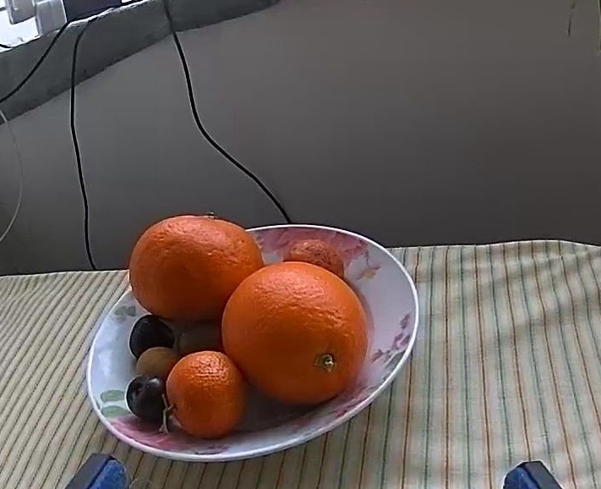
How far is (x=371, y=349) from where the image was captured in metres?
0.25

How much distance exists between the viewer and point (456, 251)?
322mm

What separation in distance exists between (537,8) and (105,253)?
1.774ft

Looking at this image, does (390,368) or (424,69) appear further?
(424,69)

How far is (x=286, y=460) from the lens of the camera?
22.2 centimetres

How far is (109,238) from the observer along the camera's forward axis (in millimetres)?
599

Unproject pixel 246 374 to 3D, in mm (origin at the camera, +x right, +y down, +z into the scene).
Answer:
(-23, 55, 218)

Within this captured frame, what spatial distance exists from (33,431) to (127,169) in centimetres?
34.0

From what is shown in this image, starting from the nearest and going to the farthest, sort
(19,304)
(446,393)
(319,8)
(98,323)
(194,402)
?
(194,402), (446,393), (98,323), (19,304), (319,8)

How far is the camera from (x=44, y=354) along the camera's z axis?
0.32 meters

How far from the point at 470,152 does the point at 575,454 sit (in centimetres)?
33.8

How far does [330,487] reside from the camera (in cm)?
20.5

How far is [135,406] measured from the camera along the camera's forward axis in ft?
0.72

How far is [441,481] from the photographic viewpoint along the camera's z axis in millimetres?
195

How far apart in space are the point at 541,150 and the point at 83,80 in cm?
45.9

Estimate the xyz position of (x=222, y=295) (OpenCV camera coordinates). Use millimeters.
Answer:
(-39, 25, 255)

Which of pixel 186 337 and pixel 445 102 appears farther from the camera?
pixel 445 102

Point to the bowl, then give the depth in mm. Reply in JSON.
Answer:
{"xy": [396, 305], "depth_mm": 257}
